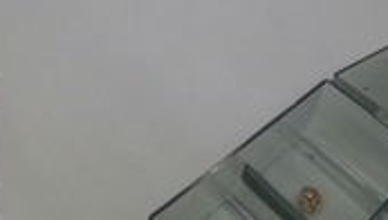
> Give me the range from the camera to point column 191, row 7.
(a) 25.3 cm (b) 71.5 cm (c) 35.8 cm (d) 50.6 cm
(c)
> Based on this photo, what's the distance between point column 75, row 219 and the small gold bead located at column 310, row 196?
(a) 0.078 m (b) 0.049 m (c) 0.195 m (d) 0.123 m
(d)
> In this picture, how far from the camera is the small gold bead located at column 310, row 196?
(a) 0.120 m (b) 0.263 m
(b)
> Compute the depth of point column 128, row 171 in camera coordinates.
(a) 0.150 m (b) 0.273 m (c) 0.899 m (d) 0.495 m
(b)
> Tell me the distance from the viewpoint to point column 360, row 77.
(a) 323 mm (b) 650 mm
(a)
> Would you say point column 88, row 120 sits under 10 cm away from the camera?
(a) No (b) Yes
(a)
